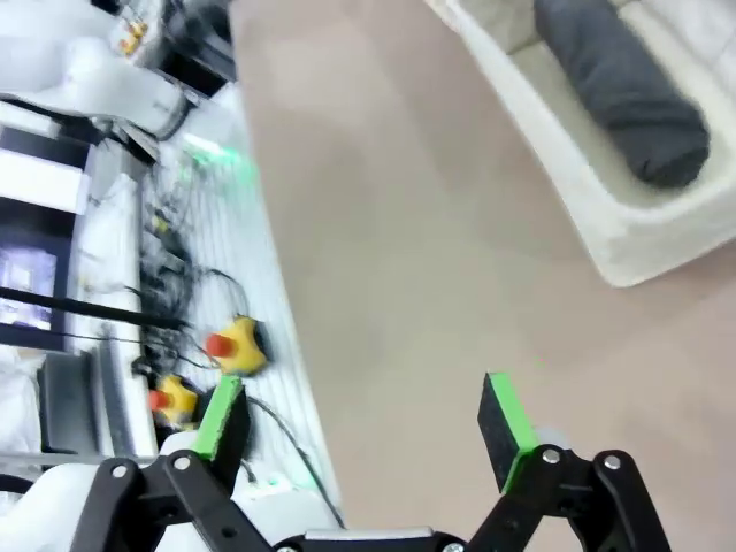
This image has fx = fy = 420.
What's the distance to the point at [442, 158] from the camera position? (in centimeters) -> approximately 40.1cm
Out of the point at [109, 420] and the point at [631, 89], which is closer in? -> the point at [631, 89]
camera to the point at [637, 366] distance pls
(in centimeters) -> approximately 26.6cm
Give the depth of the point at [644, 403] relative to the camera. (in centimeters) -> approximately 25.7cm
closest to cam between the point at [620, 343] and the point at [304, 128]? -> the point at [620, 343]
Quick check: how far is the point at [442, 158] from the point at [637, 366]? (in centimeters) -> approximately 26.6cm
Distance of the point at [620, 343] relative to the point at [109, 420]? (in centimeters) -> approximately 115.0cm
